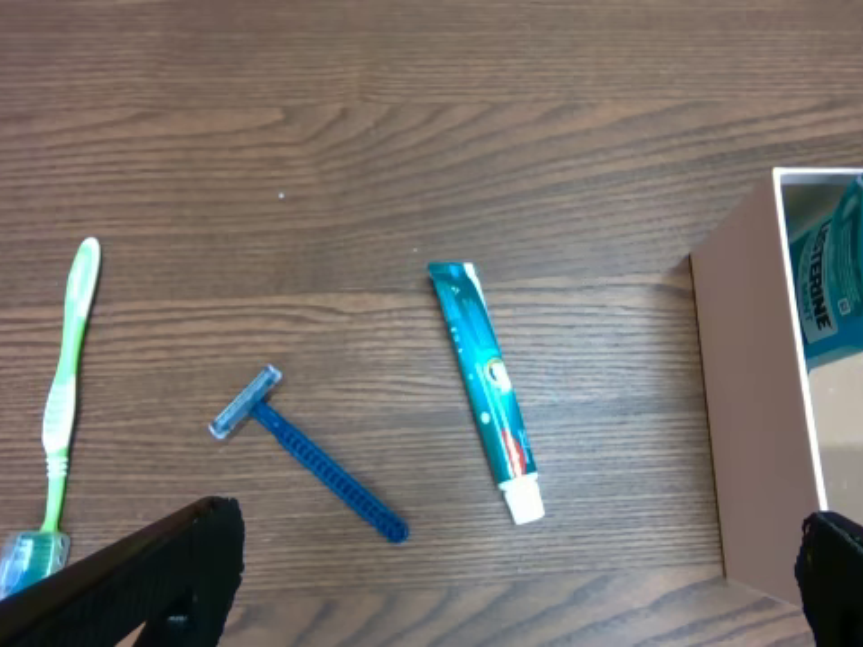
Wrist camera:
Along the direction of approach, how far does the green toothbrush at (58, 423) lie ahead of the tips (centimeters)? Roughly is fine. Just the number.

17

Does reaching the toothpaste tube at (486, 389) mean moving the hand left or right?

left

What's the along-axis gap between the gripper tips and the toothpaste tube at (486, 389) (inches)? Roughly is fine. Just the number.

7

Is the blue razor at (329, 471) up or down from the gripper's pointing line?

down

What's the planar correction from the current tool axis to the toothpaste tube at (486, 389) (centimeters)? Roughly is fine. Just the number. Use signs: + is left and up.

+2, -9

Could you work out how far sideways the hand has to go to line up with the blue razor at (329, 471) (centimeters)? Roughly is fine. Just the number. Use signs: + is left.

+10

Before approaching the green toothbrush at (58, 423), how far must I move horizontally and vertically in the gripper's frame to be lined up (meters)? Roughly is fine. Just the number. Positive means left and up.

+0.24, -0.10

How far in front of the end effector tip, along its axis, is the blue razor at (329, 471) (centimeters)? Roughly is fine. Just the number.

16

